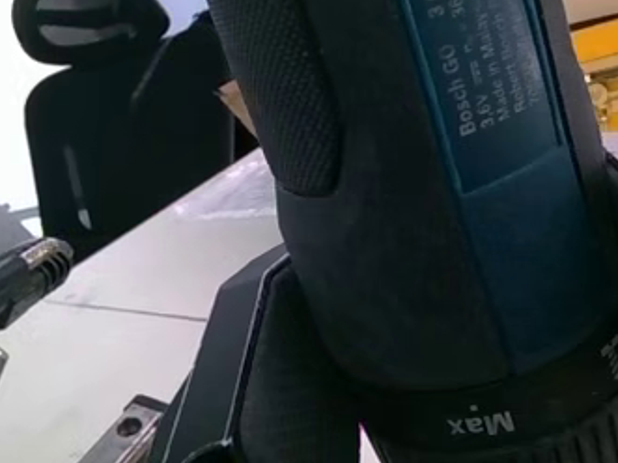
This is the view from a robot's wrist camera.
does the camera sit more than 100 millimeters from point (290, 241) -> No
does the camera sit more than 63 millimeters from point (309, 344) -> Yes
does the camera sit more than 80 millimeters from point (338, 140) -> No
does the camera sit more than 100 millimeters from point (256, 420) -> No
